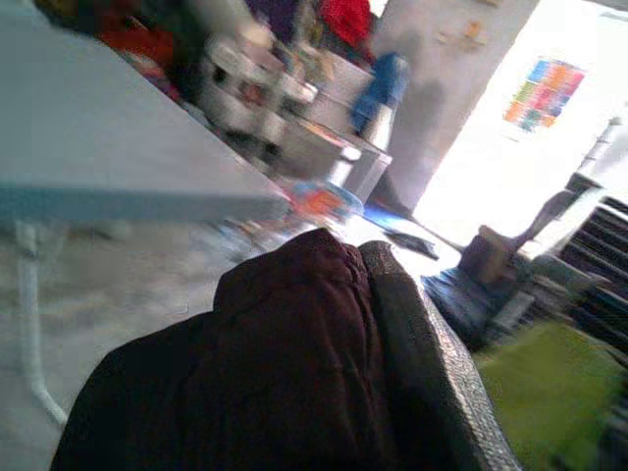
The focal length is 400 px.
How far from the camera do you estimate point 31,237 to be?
31.20 inches

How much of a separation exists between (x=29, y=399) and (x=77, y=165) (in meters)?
0.740

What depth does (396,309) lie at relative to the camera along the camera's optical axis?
0.233 feet

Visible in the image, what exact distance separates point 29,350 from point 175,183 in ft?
1.880

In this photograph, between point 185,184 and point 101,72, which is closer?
point 185,184

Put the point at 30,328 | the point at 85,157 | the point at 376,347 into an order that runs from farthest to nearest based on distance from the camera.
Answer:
1. the point at 30,328
2. the point at 85,157
3. the point at 376,347

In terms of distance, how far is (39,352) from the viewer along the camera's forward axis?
99.2 cm

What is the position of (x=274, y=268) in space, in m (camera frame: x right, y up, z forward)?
(-0.008, -0.008, 0.079)

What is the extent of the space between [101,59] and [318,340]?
3.335ft

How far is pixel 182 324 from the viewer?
0.086 metres

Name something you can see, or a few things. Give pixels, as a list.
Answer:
- dark maroon cloth [265,383]

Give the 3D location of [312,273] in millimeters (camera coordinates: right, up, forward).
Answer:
(0, -8, 74)

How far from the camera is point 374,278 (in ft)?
0.259

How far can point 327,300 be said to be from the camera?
0.225 ft

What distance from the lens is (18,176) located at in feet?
1.219

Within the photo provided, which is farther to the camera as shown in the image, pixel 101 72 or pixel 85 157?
pixel 101 72

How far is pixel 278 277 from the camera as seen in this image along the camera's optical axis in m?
0.076
